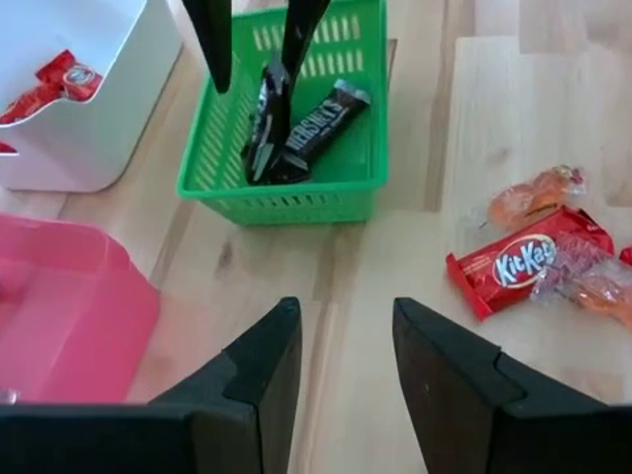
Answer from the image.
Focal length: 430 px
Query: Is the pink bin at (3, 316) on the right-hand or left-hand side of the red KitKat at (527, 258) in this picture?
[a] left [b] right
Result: [a] left
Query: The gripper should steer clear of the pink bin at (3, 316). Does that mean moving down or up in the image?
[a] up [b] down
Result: [a] up
